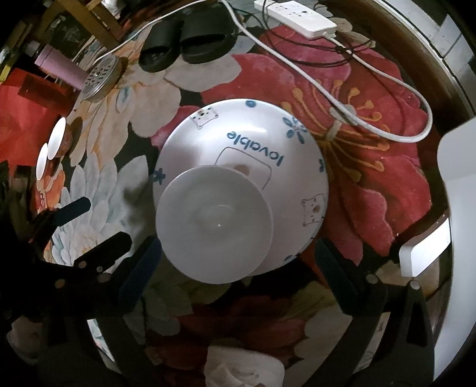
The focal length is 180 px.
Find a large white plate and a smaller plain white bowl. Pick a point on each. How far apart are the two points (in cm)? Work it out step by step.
Large white plate: pixel (253, 137), depth ≈ 20.4 cm
Smaller plain white bowl: pixel (214, 219), depth ≈ 18.8 cm
Difference in the image plane ≈ 10.1 cm
Depth difference = 20.4 − 18.8 = 1.6 cm
Total distance = √(difference in the image plane² + depth difference²) = √(10.1² + 1.6²) = 10.2 cm
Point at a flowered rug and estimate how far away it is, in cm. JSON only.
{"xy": [386, 186], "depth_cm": 19.3}
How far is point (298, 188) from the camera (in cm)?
18.7
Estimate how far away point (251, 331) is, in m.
0.208
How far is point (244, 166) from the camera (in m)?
0.205
